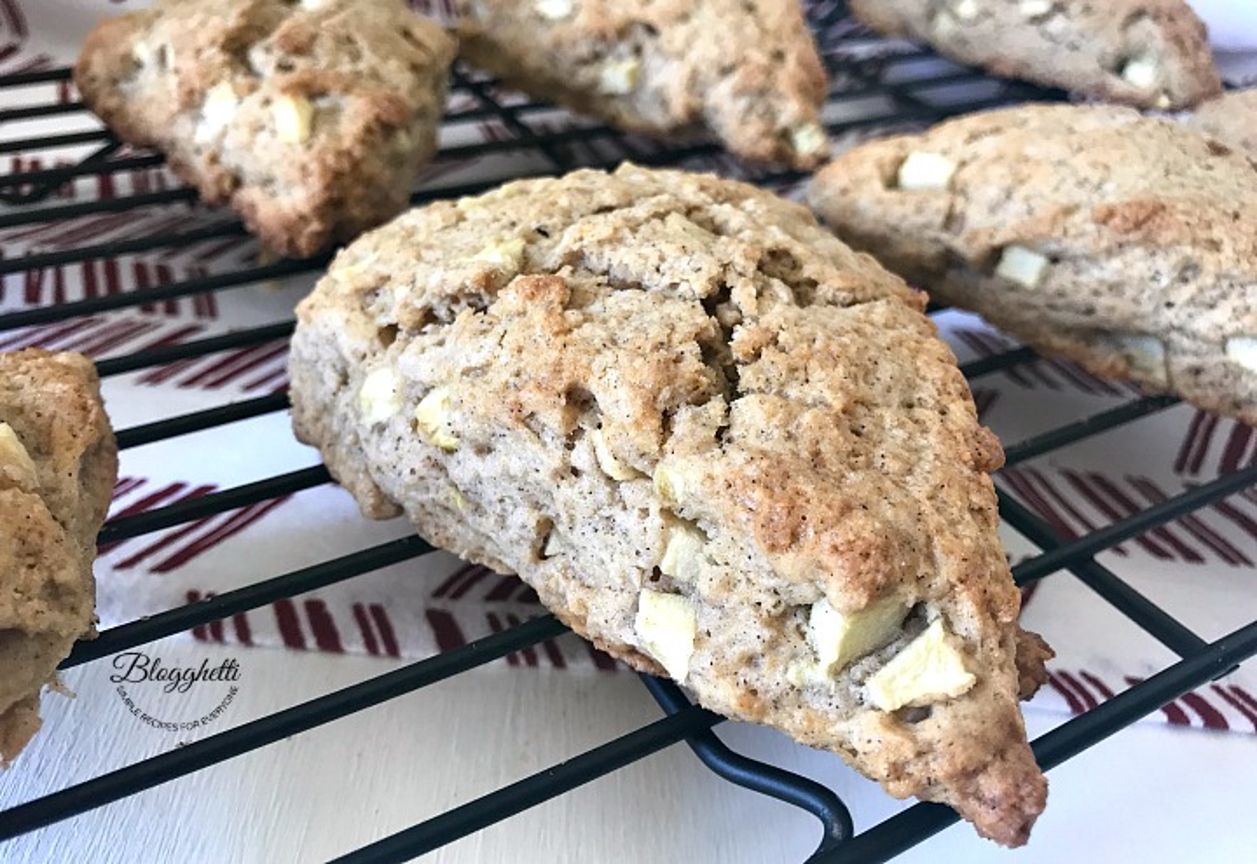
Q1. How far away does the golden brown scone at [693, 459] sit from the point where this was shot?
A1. About 7.2 in.

